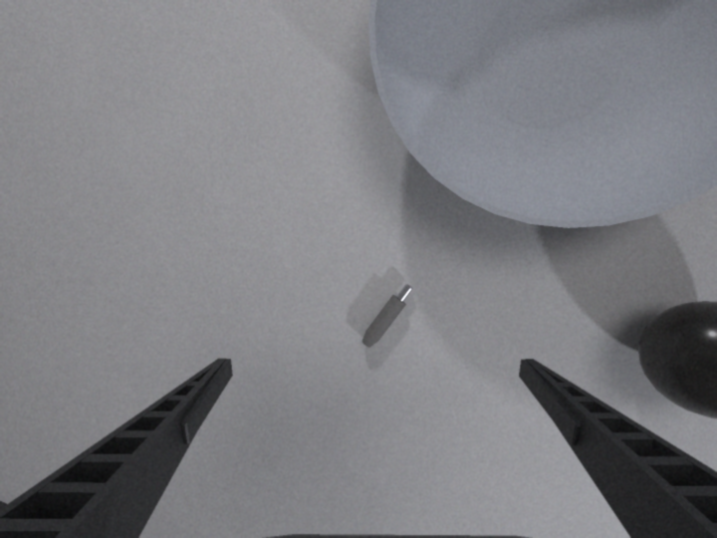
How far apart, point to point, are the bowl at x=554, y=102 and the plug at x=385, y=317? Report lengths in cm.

15.6 cm.

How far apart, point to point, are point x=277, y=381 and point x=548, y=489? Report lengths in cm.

18.8 cm.

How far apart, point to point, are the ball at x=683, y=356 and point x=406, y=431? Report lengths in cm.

15.4 cm.

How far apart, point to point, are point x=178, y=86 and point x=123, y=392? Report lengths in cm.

22.6 cm.

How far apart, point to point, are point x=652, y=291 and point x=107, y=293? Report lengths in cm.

36.1 cm.

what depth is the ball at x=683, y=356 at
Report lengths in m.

0.166 m.

